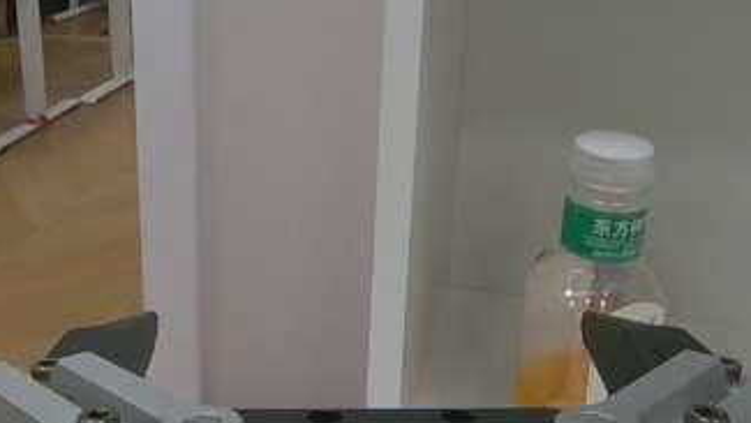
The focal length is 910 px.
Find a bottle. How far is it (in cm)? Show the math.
Pixel: (595, 271)
Edges: (532, 265), (652, 277)
Size in pixels = √((652 - 532)² + (277 - 265)²) = 121 px
Actual size ≈ 6.0 cm
Distance = focal length × actual size / size in pixels = 910 × 6.0 / 121 = 45.1 cm
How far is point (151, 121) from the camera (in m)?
0.731
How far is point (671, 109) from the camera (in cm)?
63.9
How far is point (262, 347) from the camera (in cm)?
80.4
